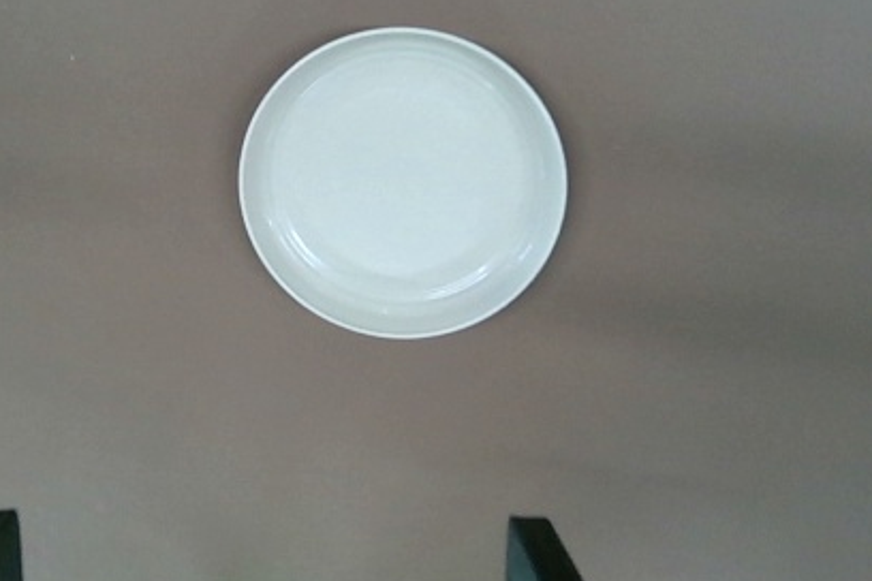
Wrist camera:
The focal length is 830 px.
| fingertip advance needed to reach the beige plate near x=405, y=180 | 36.6 cm |
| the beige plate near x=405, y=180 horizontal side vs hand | right |
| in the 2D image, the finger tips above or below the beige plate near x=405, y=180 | below |
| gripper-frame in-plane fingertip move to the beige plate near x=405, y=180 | 6.4 cm right, 5.1 cm up |
